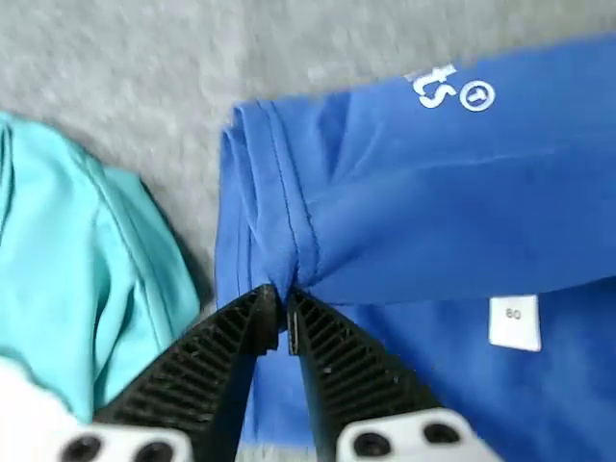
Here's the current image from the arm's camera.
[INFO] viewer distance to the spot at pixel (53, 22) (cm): 24.2
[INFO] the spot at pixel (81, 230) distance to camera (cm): 22.0
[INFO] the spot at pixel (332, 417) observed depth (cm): 8.3
